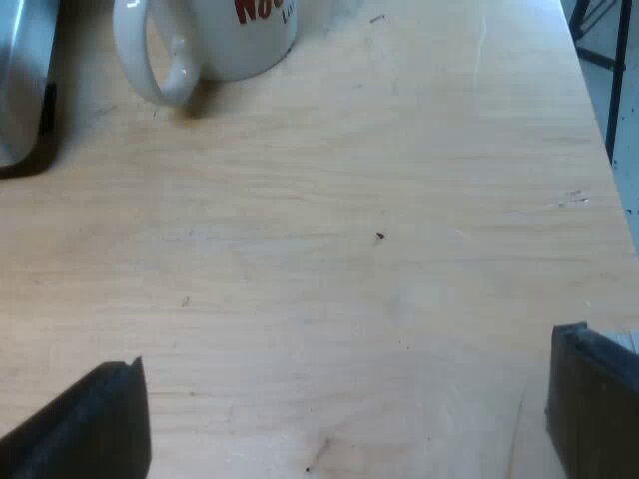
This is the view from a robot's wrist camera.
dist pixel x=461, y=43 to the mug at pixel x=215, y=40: 13.8 centimeters
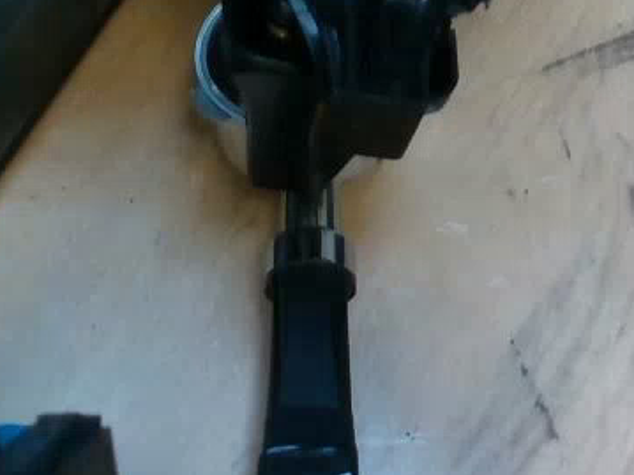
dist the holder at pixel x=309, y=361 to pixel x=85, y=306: 7.3 centimeters
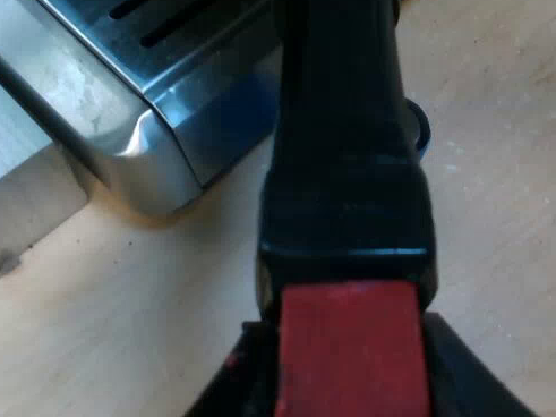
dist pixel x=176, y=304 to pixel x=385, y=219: 17.7 centimeters
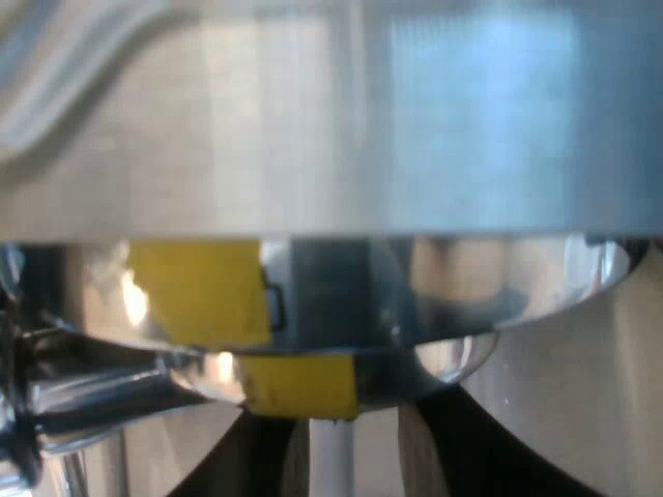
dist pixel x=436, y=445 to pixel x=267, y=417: 2.2 centimeters
